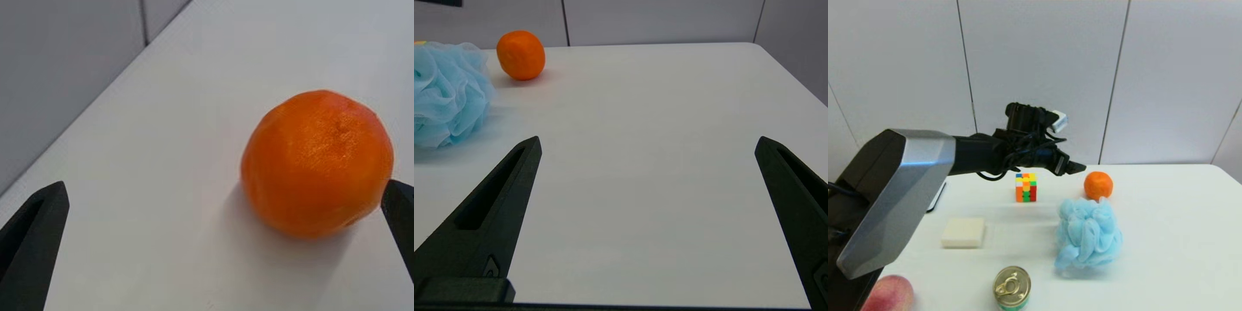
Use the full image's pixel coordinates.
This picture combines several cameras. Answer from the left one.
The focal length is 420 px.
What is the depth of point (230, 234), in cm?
25.2
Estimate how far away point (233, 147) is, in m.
0.28
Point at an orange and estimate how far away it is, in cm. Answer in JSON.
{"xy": [317, 162], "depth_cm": 19.1}
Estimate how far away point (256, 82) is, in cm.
30.2
